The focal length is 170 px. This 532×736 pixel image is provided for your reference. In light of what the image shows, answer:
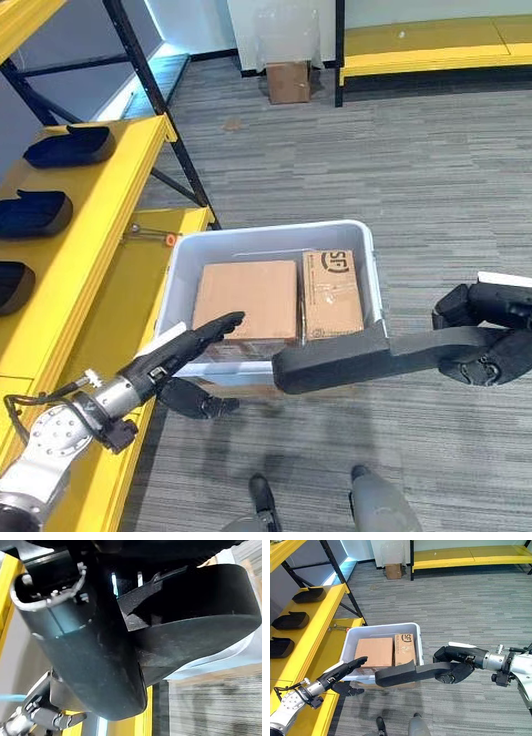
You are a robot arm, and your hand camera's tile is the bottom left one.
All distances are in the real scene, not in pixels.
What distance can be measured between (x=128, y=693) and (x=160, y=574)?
61mm

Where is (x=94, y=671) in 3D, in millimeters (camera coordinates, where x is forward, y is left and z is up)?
(70, 15, -13)

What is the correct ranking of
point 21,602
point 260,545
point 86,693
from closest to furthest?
point 21,602
point 86,693
point 260,545

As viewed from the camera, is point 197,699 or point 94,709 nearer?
point 94,709

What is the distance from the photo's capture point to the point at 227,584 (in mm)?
85

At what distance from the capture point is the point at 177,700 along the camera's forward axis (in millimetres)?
1027

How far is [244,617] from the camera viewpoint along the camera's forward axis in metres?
0.082

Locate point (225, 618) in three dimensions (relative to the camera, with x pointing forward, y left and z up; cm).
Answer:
(8.0, -4.5, 0.9)

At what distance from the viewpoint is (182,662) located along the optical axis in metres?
0.107

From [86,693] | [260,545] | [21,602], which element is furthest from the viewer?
[260,545]

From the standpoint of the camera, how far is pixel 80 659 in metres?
0.065

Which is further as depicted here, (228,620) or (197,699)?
(197,699)

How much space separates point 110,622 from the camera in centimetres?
6.3

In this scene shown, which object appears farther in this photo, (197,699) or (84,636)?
(197,699)

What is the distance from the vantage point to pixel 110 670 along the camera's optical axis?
71 millimetres

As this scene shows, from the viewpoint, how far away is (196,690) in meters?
0.925

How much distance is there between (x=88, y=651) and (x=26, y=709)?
37.1 centimetres

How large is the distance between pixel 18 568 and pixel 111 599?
0.500 m

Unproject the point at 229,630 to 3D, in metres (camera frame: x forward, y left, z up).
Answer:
(0.088, -0.050, 0.004)

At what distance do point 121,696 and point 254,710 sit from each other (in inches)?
32.20

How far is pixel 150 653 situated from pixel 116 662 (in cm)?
3.0

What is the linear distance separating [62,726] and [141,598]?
347 millimetres

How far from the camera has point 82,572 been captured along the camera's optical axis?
5.4cm
